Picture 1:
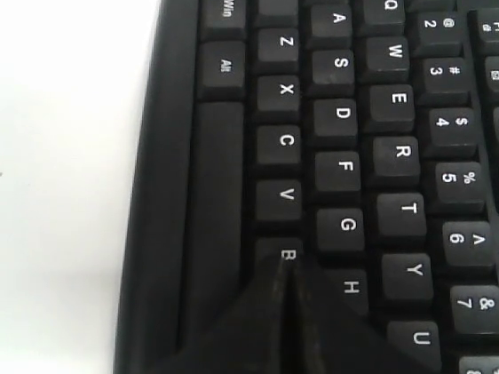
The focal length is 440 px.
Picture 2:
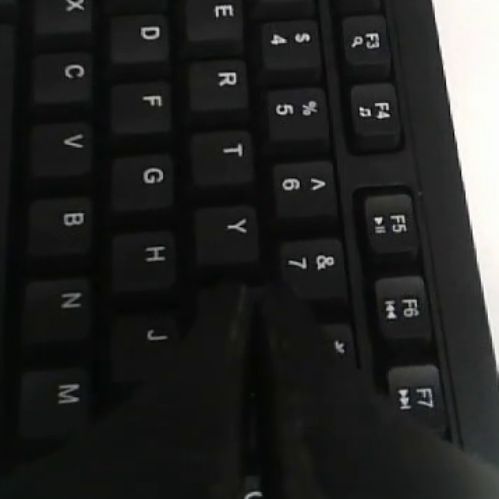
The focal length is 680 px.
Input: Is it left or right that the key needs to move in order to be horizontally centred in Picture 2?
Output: left
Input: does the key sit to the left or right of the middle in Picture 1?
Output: right
